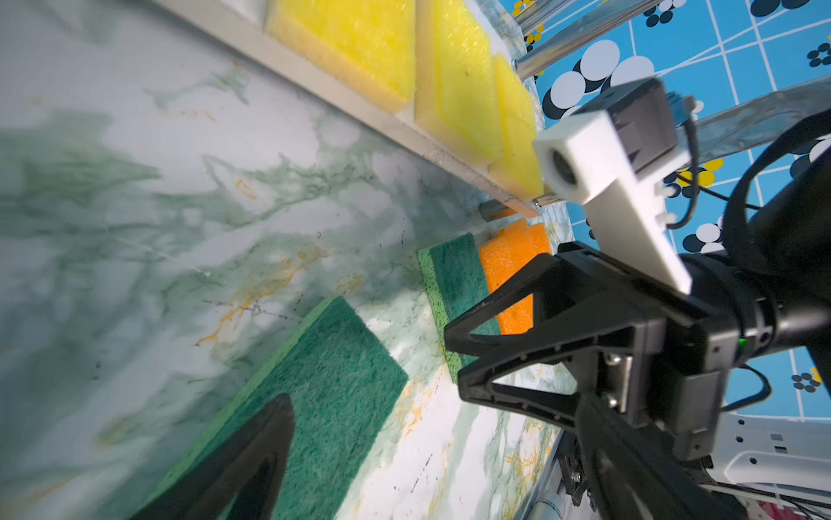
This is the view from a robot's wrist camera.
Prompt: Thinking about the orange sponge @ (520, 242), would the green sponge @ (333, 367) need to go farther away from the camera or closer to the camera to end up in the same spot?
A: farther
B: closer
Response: A: farther

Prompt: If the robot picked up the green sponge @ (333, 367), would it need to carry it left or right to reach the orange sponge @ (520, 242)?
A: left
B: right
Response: B: right

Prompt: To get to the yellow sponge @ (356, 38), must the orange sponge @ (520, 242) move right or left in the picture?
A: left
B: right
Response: A: left

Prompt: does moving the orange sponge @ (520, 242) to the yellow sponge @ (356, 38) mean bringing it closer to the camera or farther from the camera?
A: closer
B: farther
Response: A: closer

